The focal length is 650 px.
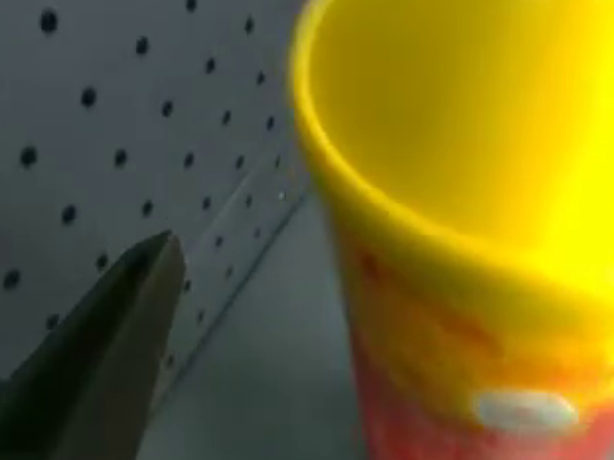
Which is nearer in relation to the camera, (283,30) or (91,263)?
(91,263)

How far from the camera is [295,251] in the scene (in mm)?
328

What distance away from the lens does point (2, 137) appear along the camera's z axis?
0.624 ft

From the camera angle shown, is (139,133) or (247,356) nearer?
(139,133)

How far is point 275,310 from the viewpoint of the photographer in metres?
0.31

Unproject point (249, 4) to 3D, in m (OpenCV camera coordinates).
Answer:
(-0.021, -0.088, 0.269)

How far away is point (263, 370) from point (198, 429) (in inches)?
1.45

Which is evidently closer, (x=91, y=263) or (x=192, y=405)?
(x=91, y=263)

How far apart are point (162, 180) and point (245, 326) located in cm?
8.7

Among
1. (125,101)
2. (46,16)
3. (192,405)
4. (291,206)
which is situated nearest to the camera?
(46,16)

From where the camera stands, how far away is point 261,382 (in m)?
0.28

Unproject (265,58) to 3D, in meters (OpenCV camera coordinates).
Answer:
(-0.016, -0.073, 0.288)

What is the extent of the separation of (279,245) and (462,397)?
0.775 ft

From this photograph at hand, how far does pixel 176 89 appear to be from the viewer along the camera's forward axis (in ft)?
0.80

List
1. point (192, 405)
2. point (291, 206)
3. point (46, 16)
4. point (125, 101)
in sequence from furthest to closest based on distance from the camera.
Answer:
1. point (291, 206)
2. point (192, 405)
3. point (125, 101)
4. point (46, 16)

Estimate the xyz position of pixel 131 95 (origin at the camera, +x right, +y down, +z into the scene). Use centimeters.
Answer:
(-5.7, -4.3, 22.6)

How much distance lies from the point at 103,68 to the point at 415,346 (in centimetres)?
15.7

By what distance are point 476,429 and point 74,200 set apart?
0.16m

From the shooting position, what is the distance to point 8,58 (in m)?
0.19

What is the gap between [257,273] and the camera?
0.32 m

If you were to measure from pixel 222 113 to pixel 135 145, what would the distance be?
0.05 m

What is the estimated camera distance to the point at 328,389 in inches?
10.90

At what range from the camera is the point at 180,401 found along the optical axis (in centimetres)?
28.4
